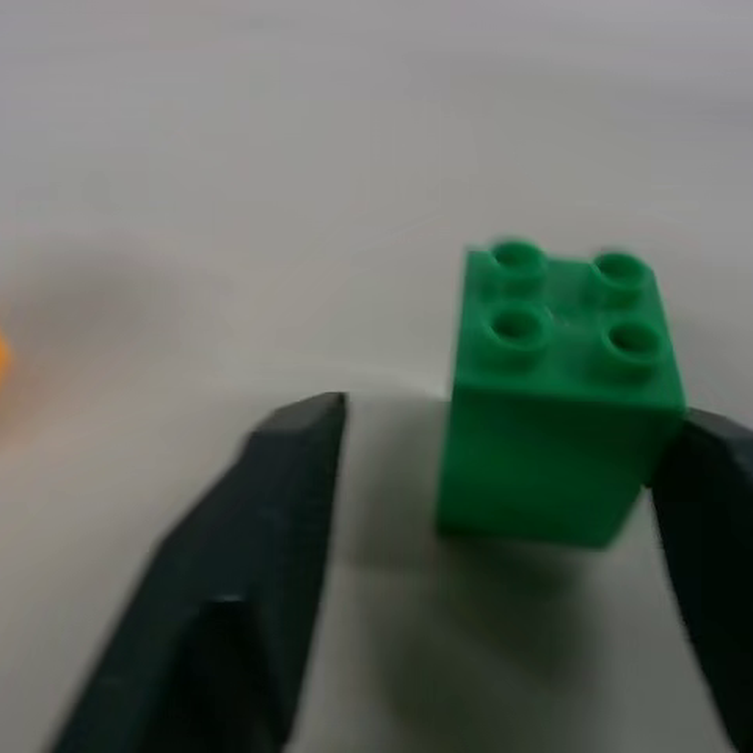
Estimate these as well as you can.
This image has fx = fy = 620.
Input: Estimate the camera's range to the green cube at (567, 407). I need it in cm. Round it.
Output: 8 cm
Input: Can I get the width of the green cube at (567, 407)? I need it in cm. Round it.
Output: 3 cm
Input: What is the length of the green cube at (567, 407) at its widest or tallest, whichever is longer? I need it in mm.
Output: 47 mm
